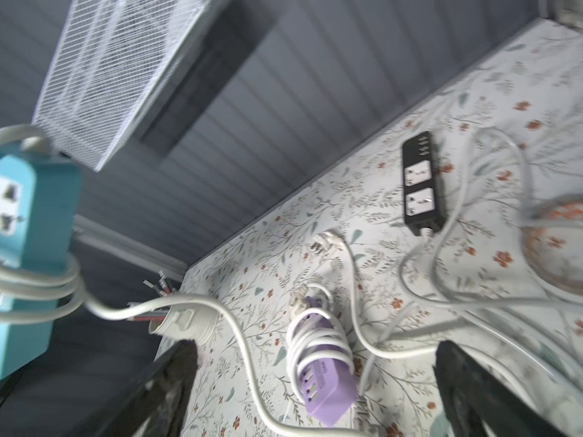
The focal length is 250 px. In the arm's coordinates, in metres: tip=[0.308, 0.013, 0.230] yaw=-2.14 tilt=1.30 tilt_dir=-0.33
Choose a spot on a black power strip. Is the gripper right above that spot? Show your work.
Black power strip: at (419, 162)
Where the gripper would land: (478, 416)
Offset right in the picture: about 0.040 m (measured in the arm's xy plane; from this camera angle, the point appears left of the landing spot)
Offset up in the picture: about 0.279 m
Picture right, in the arm's axes = (cos(yaw), sin(yaw)) = (cos(-2.14), sin(-2.14)) = (-0.539, -0.842)
Picture up, in the arm's axes = (-sin(yaw), cos(yaw)) = (0.842, -0.539)
Move = offset right * picture right + offset up * picture up = 0.040 * (-0.539, -0.842) + 0.279 * (0.842, -0.539) = (0.213, -0.184) m
Target = tip + move = (0.308, 0.013) + (0.213, -0.184) = (0.521, -0.171) m
Distance to move = sqrt(0.213^2 + (-0.184)^2) = 0.281 m
Lined up (within 0.02 m)? 0.281 >= 0.02, so no
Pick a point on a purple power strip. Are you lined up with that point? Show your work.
Purple power strip: at (327, 383)
Where the gripper would land: (478, 416)
Offset right in the picture: about -0.118 m
Offset up in the picture: about 0.027 m
Picture right, in the arm's axes = (cos(yaw), sin(yaw)) = (cos(-2.14), sin(-2.14)) = (-0.539, -0.842)
Picture up, in the arm's axes = (-sin(yaw), cos(yaw)) = (0.842, -0.539)
Move = offset right * picture right + offset up * picture up = -0.118 * (-0.539, -0.842) + 0.027 * (0.842, -0.539) = (0.086, 0.085) m
Target = tip + move = (0.308, 0.013) + (0.086, 0.085) = (0.394, 0.098) m
Distance to move = sqrt(0.086^2 + 0.085^2) = 0.121 m
Lined up (within 0.02 m)? 0.121 >= 0.02, so no
